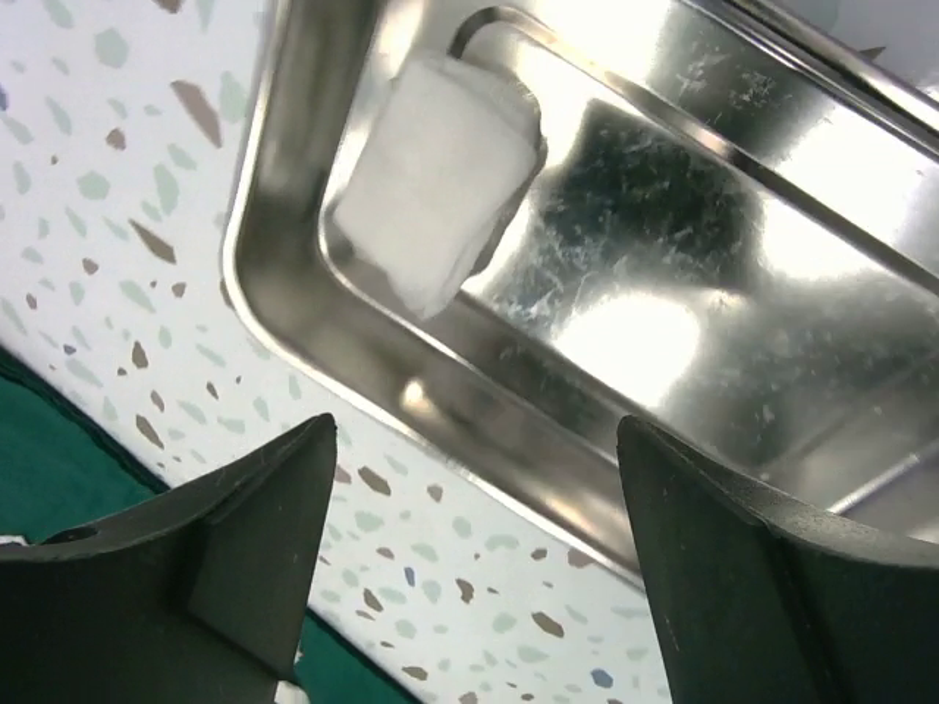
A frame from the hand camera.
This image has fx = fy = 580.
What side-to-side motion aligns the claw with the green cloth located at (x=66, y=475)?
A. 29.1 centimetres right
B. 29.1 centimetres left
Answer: B.
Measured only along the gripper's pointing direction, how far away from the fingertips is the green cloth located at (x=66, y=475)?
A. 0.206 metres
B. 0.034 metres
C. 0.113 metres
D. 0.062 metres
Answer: C.
